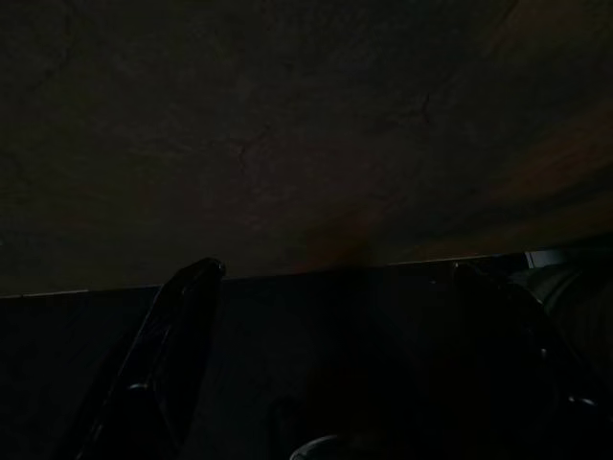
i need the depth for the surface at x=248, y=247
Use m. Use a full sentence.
The depth of the surface at x=248, y=247 is 0.492 m.

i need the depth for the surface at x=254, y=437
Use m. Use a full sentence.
The depth of the surface at x=254, y=437 is 0.651 m.

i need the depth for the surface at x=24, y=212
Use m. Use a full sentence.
The depth of the surface at x=24, y=212 is 0.316 m.

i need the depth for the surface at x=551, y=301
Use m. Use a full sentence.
The depth of the surface at x=551, y=301 is 0.787 m.

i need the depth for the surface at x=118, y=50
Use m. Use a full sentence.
The depth of the surface at x=118, y=50 is 0.171 m.

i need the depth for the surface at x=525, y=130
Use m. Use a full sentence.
The depth of the surface at x=525, y=130 is 0.288 m.

